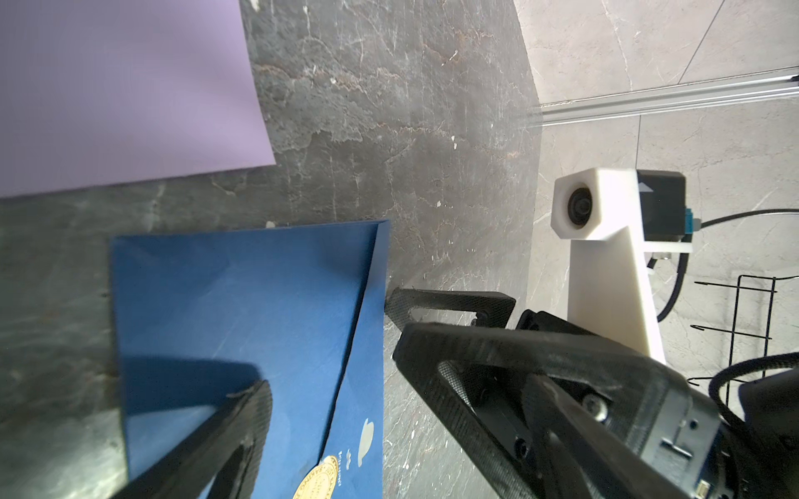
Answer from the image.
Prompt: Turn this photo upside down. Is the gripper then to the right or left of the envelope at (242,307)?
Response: left

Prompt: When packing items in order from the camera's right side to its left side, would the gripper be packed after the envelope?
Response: no

